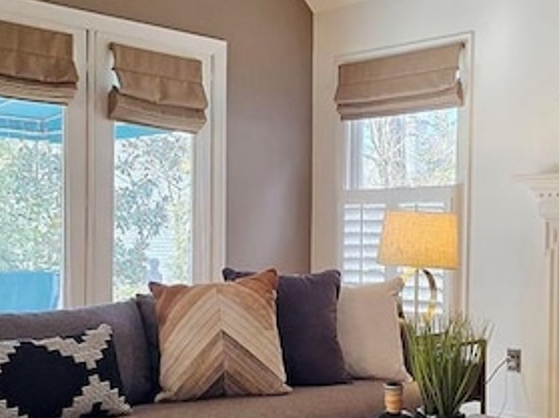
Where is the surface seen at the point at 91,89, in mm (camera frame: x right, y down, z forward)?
(-956, -609, 4429)

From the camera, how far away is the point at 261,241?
5249 mm

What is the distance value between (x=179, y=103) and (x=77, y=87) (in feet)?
2.07

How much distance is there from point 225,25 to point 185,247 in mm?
1323

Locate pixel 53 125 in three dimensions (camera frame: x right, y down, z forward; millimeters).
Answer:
(-1112, -411, 4279)

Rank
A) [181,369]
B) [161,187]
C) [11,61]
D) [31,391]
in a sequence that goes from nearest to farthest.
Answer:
[31,391]
[181,369]
[11,61]
[161,187]

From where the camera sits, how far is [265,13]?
532cm

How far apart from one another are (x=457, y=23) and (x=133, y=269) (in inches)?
89.0

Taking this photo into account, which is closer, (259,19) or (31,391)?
(31,391)

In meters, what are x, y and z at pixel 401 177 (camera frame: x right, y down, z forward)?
(0.73, -0.19, 5.13)

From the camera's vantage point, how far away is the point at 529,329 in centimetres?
445

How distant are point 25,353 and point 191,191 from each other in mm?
2325

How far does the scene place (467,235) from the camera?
15.6 ft

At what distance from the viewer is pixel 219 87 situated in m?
5.05

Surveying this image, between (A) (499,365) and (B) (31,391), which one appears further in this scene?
(A) (499,365)

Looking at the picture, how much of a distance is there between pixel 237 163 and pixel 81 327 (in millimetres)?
2266

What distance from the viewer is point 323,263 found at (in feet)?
17.9

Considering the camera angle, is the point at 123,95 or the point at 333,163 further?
the point at 333,163

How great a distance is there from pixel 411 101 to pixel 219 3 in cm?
125

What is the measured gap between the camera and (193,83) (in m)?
4.85

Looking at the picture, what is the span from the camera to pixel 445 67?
4.84 m

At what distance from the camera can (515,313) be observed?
4514 millimetres

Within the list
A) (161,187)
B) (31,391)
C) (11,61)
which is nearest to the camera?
(31,391)
